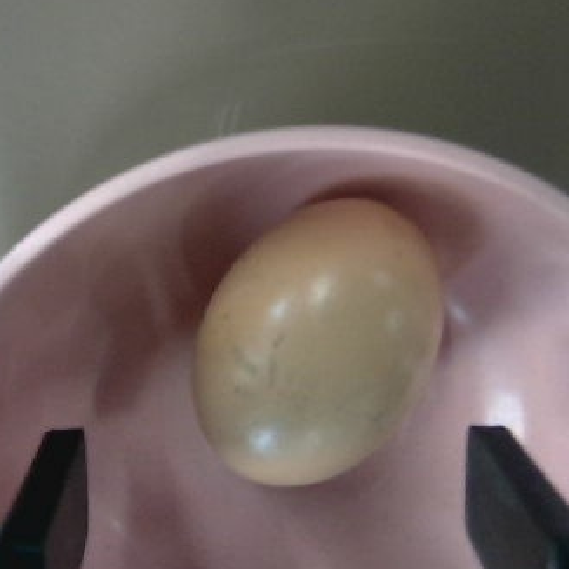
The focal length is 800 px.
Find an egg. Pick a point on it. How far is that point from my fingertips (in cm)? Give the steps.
Where the fingertips would meet: at (274, 462), depth ≈ 16.0 cm
Egg: at (321, 341), depth ≈ 14.6 cm
Forward = object depth - fingertip depth = 14.6 - 16.0 = -1.4 cm
Right of the fingertips ≈ 0.7 cm
Down from the fingertips ≈ -2.7 cm
Straight-line distance = √(forward² + right² + down²) = √((-1.4)² + 0.7² + (-2.7)²) = 3.1 cm
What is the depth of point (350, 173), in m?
0.138
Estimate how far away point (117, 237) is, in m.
0.140
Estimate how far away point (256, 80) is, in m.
0.169
